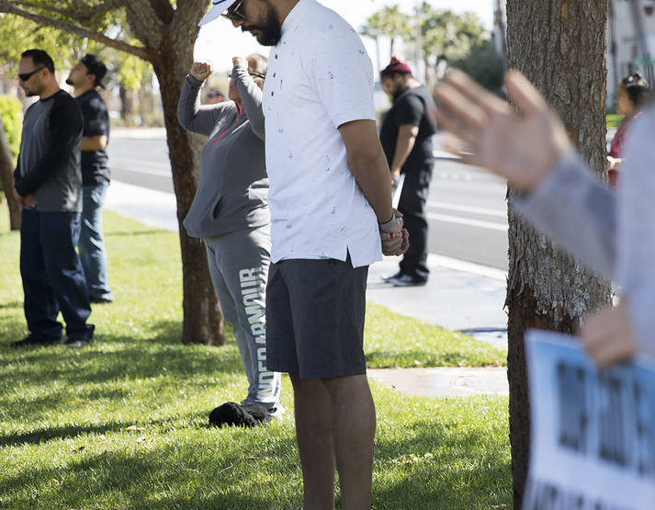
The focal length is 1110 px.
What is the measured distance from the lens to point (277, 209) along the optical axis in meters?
3.94

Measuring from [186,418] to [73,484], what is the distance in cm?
119

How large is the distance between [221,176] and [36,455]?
177 cm

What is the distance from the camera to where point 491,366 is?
7928mm

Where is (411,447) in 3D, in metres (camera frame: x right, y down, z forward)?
(0.43, 0.98, 5.74)

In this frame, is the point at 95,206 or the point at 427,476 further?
the point at 95,206

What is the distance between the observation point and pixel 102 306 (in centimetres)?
1069

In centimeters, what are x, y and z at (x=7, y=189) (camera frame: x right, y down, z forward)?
(-551, -113, 1922)

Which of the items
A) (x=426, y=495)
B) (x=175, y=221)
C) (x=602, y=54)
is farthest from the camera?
(x=175, y=221)

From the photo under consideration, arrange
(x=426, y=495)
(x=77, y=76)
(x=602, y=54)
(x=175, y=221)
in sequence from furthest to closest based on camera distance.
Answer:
(x=175, y=221)
(x=77, y=76)
(x=426, y=495)
(x=602, y=54)

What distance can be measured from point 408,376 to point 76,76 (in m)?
4.41

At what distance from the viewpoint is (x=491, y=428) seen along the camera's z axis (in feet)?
19.8

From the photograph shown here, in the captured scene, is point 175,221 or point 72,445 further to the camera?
point 175,221

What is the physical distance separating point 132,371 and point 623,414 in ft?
21.9

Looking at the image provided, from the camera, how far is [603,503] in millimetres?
1477

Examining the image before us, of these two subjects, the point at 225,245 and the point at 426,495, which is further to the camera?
the point at 225,245

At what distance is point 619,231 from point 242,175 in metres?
4.73

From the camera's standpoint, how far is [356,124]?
3742 millimetres

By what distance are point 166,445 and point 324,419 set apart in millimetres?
2059

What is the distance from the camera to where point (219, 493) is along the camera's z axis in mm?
5079

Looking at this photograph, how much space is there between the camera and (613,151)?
296 inches

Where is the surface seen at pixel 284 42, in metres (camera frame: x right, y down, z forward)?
(-0.15, -0.76, 3.93)

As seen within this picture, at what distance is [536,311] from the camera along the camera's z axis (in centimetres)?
412
